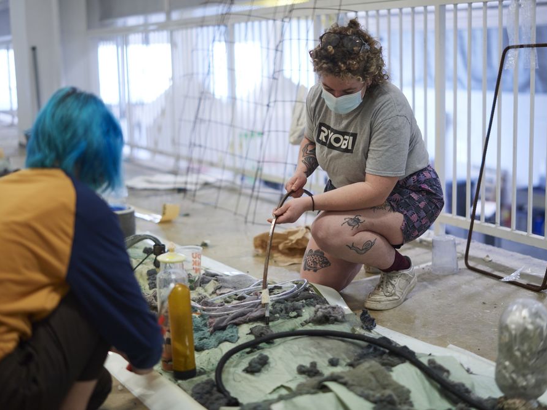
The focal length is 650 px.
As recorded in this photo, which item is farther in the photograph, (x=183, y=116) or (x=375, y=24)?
(x=183, y=116)

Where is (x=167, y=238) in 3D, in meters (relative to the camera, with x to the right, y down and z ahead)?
(-0.59, 0.19, 3.59)

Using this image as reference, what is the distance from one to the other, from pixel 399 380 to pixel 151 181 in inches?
147

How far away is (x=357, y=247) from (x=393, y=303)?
0.30 metres

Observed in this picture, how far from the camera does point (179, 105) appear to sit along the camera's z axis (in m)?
5.54

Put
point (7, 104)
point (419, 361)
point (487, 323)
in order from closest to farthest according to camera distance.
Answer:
point (419, 361), point (487, 323), point (7, 104)

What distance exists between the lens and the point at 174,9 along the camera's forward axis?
5.59 metres

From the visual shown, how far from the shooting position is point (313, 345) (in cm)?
200

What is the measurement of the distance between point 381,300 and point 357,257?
0.22 meters

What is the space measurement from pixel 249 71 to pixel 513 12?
7.31ft

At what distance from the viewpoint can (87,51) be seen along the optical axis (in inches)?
277

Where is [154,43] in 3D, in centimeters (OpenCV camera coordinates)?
(-106, -143, 577)

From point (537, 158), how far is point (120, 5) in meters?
4.26

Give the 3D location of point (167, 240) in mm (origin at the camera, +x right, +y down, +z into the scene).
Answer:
(-577, 191, 3554)

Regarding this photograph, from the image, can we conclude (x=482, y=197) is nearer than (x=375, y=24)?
Yes

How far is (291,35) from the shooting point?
4.24m

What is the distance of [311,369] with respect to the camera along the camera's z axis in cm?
185

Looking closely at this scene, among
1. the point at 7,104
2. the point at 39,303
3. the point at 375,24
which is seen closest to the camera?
the point at 39,303

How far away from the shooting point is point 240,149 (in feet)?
16.2

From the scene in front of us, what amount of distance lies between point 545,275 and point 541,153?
3254 millimetres

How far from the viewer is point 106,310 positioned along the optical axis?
1393 millimetres

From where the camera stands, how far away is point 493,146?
18.2ft
